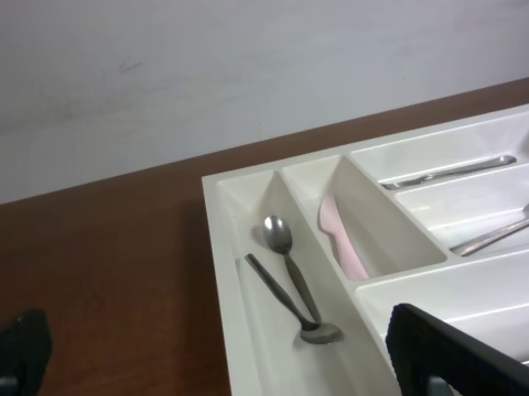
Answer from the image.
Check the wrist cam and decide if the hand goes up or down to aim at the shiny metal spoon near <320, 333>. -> Down.
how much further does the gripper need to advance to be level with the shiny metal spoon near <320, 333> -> 12.7 cm.
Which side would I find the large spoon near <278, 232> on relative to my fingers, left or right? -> Right.
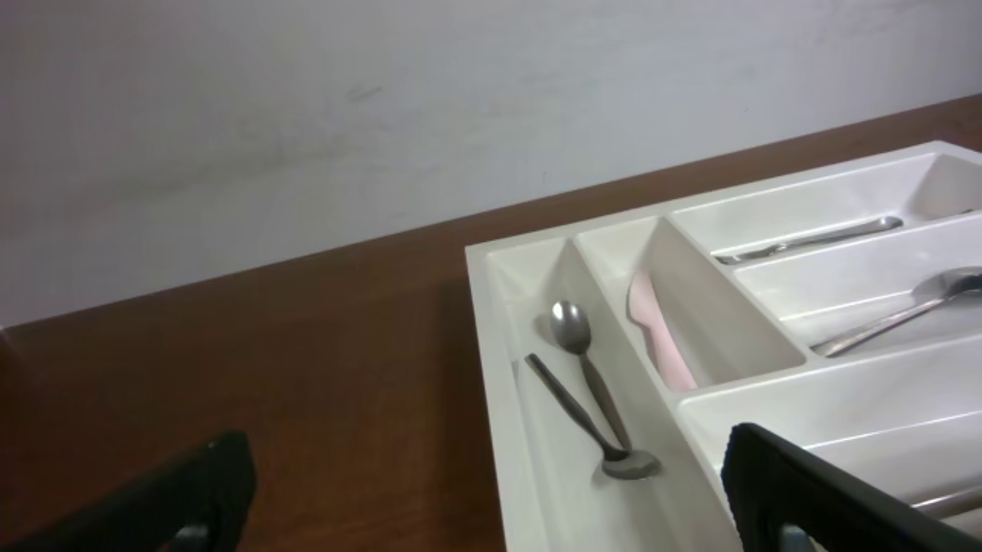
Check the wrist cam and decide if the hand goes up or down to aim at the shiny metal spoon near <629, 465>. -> Down.
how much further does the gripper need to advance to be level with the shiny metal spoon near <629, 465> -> 12.6 cm.
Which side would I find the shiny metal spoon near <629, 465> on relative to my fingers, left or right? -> Right.
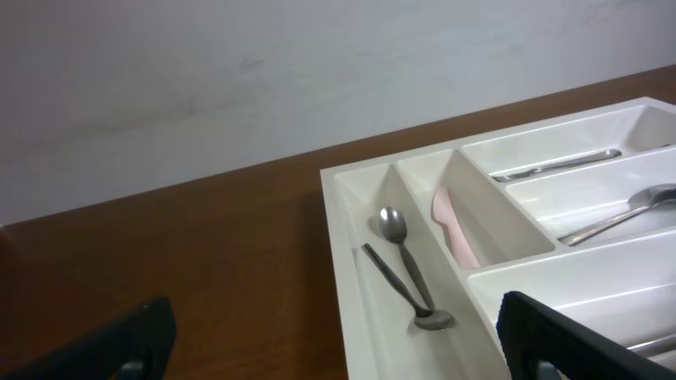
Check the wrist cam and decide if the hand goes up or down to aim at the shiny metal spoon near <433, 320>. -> Down.
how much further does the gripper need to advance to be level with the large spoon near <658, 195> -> 23.5 cm.
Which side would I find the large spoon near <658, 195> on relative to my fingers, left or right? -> Right.
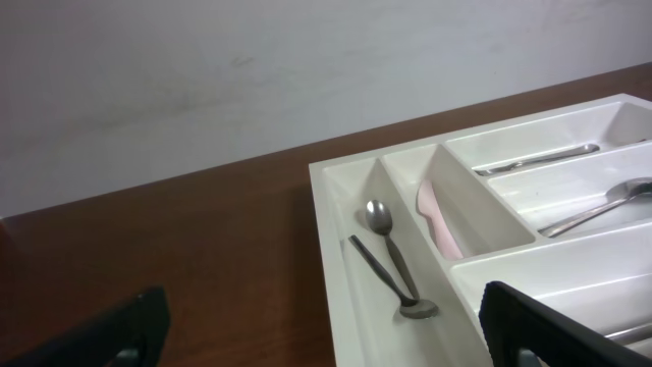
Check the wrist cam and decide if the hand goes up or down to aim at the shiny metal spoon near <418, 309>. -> Down.
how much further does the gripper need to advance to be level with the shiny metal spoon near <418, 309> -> 12.7 cm.
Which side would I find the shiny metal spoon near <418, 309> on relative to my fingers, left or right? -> Right.
